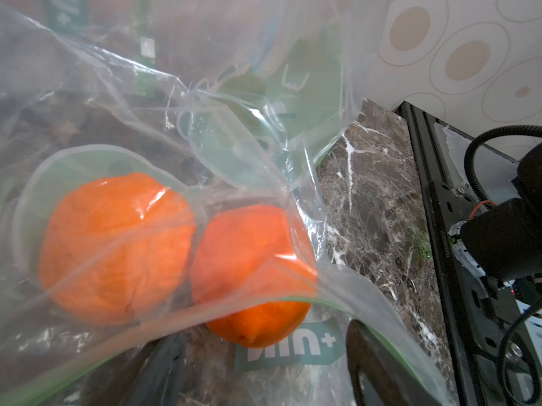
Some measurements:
distance the surface at <495, 28> to the surface at <197, 328> (centimetres): 56.3
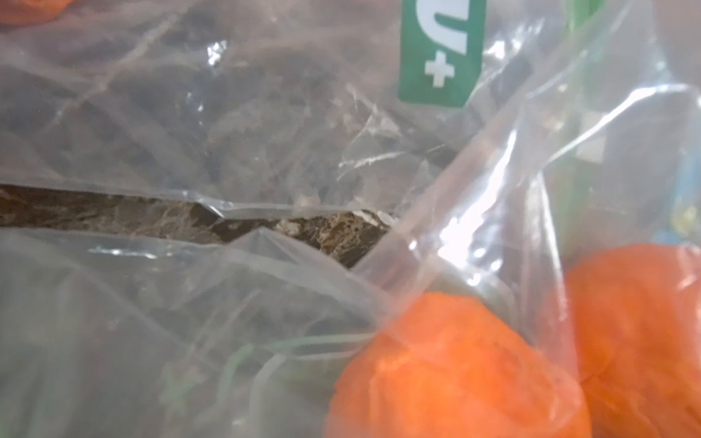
distance the surface at <105, 224> to the surface at <112, 137> (centimetres): 3.5
